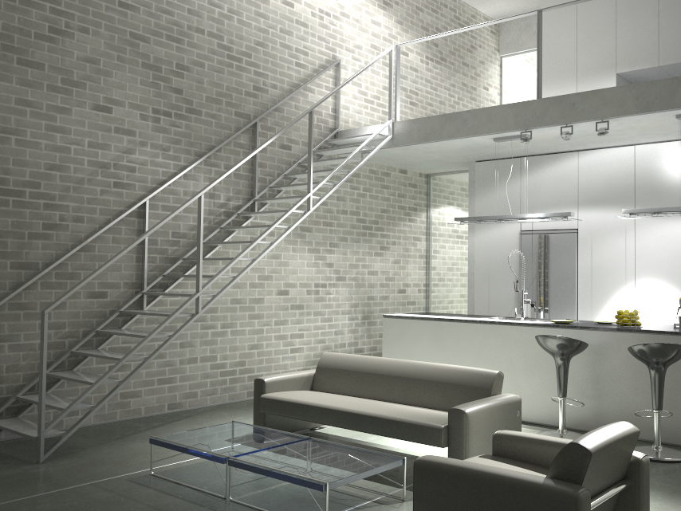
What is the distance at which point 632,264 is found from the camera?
321 inches

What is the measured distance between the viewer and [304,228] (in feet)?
28.6

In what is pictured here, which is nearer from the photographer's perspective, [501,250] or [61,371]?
[61,371]

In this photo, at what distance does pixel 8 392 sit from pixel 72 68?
2.91m

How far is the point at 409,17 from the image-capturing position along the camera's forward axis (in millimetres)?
10497

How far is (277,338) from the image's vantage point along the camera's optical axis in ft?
27.4

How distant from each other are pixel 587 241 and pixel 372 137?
2878 mm

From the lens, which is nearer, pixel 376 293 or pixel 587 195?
pixel 587 195

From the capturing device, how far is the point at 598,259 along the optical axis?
8.42 metres

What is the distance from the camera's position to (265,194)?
27.0 ft

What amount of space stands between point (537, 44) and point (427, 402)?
4069 millimetres

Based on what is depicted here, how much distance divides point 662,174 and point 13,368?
22.9 feet

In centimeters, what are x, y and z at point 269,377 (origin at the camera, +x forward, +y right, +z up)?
(608, -61, -105)

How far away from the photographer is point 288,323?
27.9ft

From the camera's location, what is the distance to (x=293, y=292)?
28.1 feet

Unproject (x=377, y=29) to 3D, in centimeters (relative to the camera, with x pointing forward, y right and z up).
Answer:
(990, 52, 318)

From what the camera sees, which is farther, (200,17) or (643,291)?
(643,291)

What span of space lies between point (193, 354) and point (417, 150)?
12.2ft

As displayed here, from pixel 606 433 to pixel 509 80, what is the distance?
403 inches

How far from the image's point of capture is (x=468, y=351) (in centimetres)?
738

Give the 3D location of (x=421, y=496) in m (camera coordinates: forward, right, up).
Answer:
(3.39, 0.39, -1.15)

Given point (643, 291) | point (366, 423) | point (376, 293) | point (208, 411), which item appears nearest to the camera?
point (366, 423)

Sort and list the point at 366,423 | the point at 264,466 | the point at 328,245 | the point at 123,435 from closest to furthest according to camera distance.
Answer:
the point at 264,466 → the point at 366,423 → the point at 123,435 → the point at 328,245
